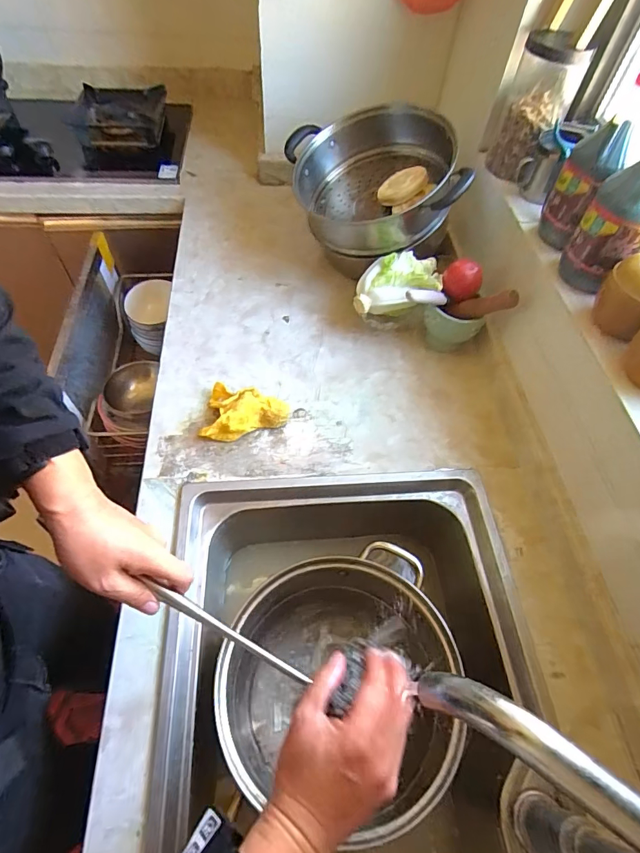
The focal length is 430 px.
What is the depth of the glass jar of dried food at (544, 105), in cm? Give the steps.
Endpoints: (566, 31), (512, 182)
Actual size ≈ 26.3 cm
Apparent size = √((566 - 512)² + (182 - 31)²) = 160 px
Depth = focal length × actual size / apparent size = 430 × 26.3 / 160 = 70.7 cm
